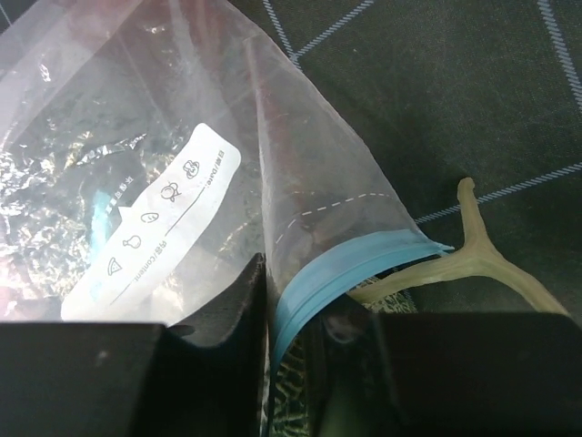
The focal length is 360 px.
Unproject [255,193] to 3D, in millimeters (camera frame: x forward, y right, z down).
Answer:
(227, -23, -17)

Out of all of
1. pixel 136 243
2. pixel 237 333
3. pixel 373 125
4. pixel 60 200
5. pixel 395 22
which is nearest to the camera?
pixel 237 333

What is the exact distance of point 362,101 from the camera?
184mm

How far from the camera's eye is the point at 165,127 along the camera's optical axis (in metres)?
0.243

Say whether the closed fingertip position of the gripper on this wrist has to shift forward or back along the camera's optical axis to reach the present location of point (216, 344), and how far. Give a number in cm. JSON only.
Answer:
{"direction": "back", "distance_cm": 10.0}

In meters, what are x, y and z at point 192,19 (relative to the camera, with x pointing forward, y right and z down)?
(0.212, -0.060, -0.120)

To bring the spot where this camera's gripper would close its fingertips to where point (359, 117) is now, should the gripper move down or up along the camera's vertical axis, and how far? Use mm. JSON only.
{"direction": "up", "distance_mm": 72}

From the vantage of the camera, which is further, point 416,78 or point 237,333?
point 416,78

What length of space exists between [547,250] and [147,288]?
0.255 metres

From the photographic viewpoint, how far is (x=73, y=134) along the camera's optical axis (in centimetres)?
26.9

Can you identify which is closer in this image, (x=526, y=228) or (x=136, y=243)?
(x=526, y=228)

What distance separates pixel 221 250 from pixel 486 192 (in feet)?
0.551

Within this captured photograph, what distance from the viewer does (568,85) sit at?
0.472 feet

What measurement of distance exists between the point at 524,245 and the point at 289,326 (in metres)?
0.137

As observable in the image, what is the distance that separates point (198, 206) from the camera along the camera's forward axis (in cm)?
24.5

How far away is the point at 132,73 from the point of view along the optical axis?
24.3cm

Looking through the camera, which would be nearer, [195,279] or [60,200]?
[195,279]

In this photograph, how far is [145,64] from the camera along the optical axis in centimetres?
23.7

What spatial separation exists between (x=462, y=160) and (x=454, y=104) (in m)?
0.027

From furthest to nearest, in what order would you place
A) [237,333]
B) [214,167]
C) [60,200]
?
[60,200]
[214,167]
[237,333]

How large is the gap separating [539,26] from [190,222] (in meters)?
0.217

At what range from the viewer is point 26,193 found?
28.8 centimetres

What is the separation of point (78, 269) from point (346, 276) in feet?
0.879

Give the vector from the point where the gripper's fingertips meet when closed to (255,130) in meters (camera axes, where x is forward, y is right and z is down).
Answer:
(0.068, -0.019, -0.073)

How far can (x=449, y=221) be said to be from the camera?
184mm

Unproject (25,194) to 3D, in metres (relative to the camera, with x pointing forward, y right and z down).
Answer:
(0.288, -0.218, -0.021)

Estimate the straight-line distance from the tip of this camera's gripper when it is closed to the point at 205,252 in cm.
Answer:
12.1
